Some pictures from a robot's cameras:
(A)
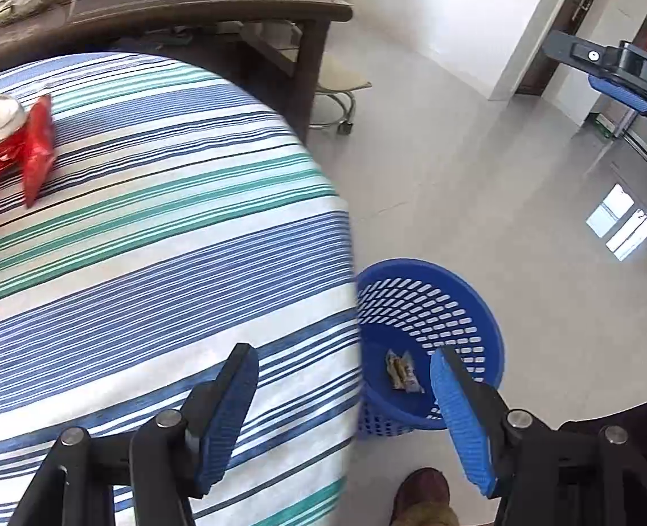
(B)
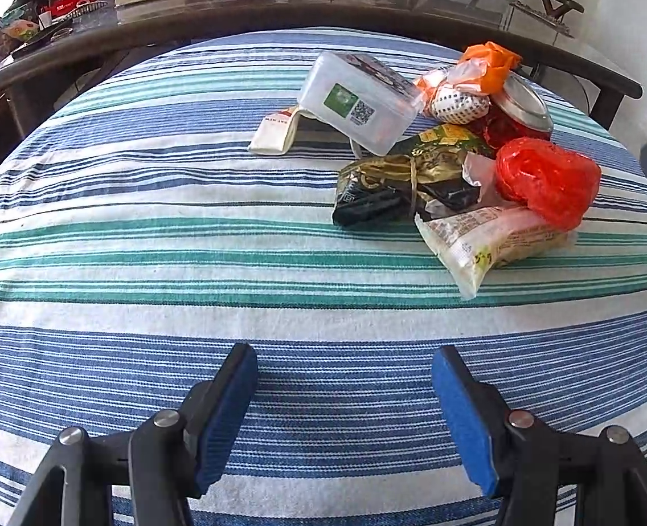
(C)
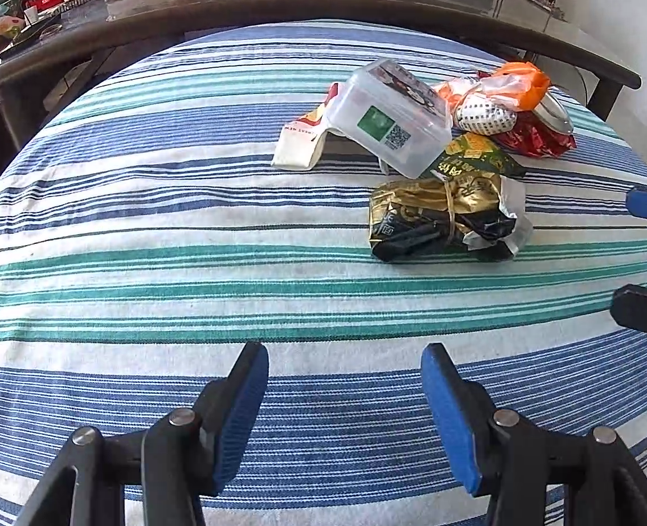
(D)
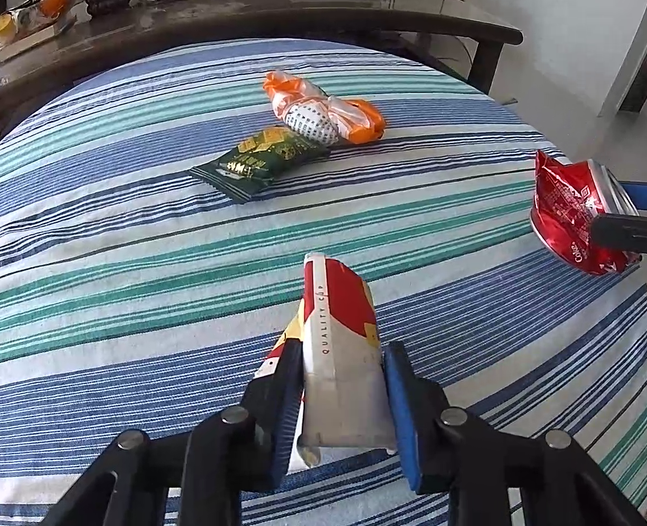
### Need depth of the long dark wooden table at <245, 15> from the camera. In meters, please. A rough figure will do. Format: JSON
{"result_m": 0.40}

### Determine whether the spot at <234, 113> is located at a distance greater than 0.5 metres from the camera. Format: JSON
{"result": false}

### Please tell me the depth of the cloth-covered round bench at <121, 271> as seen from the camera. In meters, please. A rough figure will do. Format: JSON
{"result_m": 0.18}

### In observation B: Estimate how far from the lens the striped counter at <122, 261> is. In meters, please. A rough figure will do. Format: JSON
{"result_m": 0.15}

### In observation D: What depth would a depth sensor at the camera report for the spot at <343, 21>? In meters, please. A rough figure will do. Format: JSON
{"result_m": 0.45}

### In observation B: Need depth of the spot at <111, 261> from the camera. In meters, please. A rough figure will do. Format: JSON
{"result_m": 0.15}

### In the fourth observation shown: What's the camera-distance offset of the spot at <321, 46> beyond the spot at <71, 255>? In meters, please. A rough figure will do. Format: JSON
{"result_m": 0.22}

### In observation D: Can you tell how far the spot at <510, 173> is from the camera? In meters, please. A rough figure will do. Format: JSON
{"result_m": 0.26}

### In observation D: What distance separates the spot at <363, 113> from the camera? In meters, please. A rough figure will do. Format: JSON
{"result_m": 0.23}

